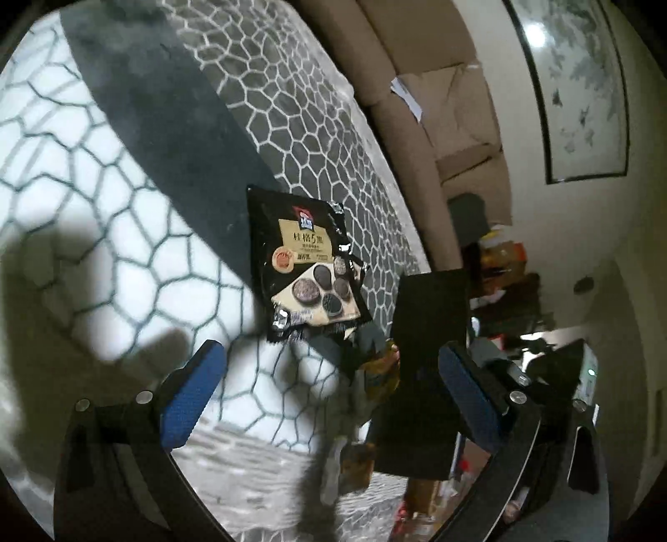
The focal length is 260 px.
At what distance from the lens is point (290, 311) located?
17.4cm

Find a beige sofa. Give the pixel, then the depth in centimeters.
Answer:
[417,96], 102.0 centimeters

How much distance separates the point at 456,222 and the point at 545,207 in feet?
3.350

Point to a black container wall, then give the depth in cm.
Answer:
(430, 309), 37.5 cm

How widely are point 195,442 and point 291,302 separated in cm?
11.7

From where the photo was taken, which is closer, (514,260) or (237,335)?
(237,335)

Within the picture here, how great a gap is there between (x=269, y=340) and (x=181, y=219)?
9.7 cm

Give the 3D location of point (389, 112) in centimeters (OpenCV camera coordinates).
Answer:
(20.9, -56.6, 78.8)

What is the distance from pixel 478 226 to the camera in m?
1.486

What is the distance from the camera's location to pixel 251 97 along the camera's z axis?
0.187 m

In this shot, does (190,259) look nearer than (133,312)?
No

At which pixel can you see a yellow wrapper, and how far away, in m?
(382, 367), 0.270 m

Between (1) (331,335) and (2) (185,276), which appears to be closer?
(2) (185,276)

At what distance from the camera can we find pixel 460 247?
1607mm

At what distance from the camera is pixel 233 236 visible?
166mm

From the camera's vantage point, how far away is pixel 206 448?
0.118m

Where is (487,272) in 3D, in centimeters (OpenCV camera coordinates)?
(125.2, 2.1, 179.5)

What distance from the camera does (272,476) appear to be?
0.154m

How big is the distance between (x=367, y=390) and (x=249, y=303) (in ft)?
0.515

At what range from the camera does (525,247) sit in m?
1.915
